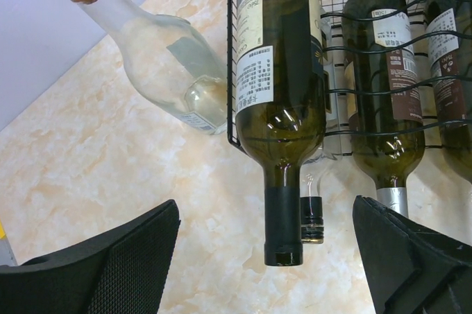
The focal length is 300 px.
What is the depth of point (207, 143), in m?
0.429
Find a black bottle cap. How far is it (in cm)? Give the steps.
Position in the image: (312, 213)
Opposite edges: (311, 196), (312, 243)
Size in pixels = √((312 - 311)² + (243 - 196)²) = 47 px
Actual size ≈ 4.7 cm
Distance from the camera = focal length · actual size / size in pixels = 300 · 4.7 / 47 = 30.0 cm
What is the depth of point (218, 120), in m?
0.384
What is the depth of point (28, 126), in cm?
52.1
